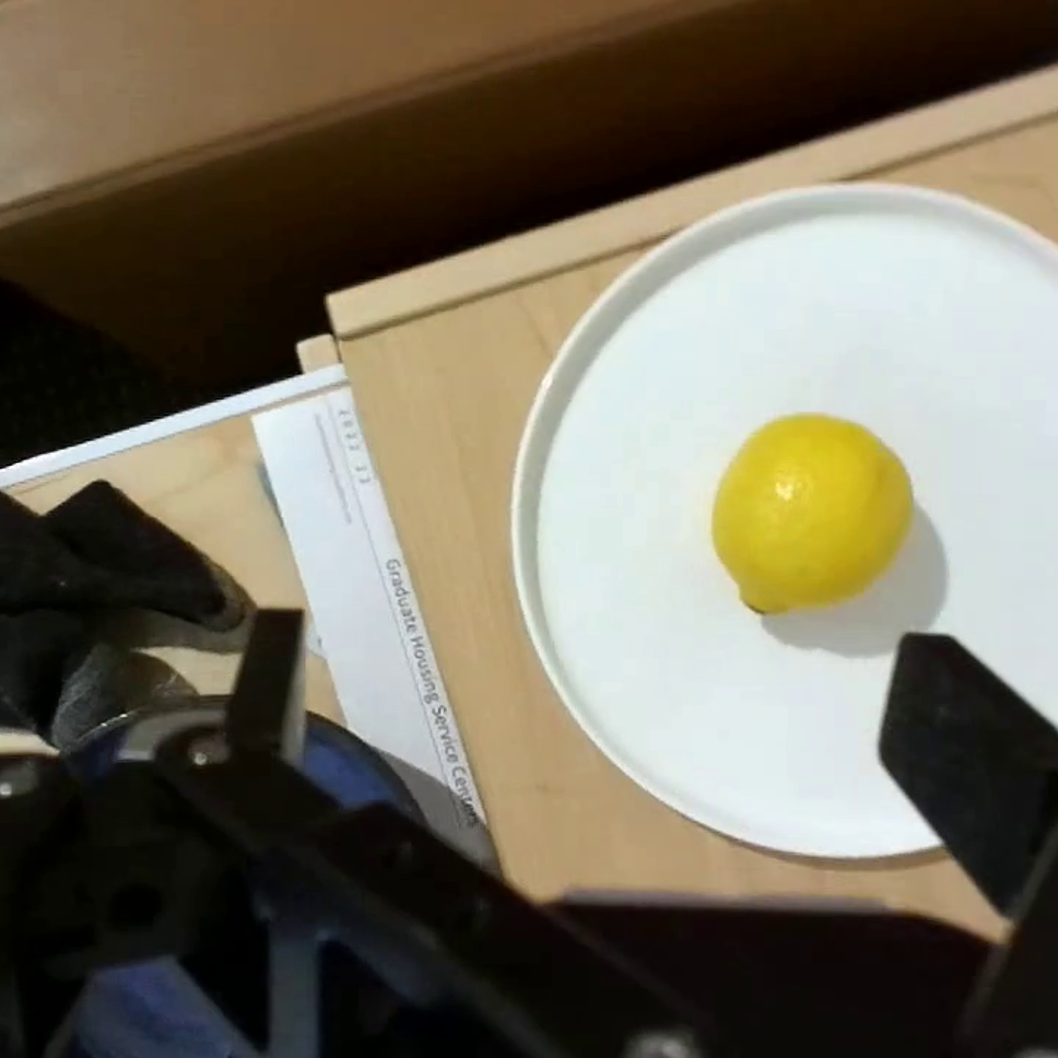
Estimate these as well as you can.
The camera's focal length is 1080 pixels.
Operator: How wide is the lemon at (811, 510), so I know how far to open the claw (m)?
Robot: 0.069
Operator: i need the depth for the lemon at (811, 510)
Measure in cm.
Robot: 37.3
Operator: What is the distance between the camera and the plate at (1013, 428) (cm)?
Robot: 42.8
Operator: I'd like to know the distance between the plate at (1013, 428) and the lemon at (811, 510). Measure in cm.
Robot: 12.0
